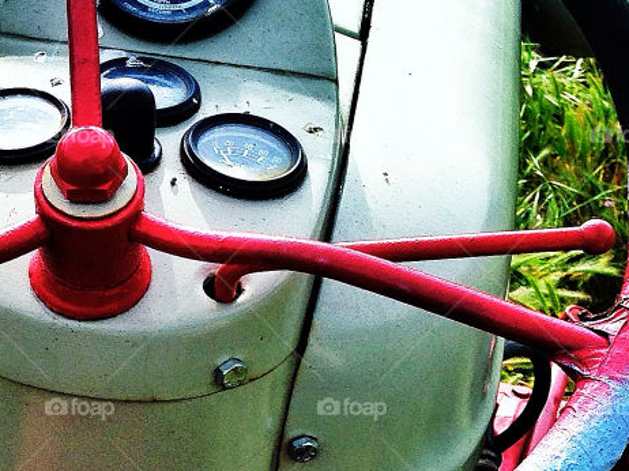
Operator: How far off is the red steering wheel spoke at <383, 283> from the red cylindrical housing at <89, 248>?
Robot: 12.0 cm.
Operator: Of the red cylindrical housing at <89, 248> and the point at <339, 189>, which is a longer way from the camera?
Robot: The point at <339, 189>.
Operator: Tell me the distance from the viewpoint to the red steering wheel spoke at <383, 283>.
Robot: 81.6 cm.
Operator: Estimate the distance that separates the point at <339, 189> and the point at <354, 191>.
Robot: 0.7 cm.
